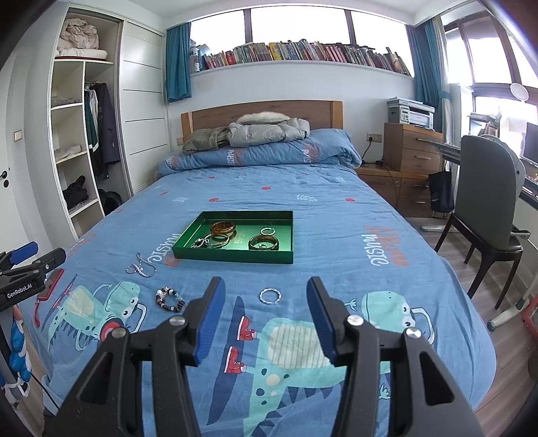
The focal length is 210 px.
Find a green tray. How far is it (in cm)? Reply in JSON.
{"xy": [249, 223], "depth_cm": 63.1}
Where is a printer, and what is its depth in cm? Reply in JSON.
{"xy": [404, 111], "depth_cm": 127.4}
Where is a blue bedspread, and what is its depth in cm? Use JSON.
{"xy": [266, 378], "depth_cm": 23.2}
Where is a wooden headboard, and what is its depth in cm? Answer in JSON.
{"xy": [320, 113], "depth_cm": 161.5}
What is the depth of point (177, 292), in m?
0.38
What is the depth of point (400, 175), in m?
1.45
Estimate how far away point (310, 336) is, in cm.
28.8
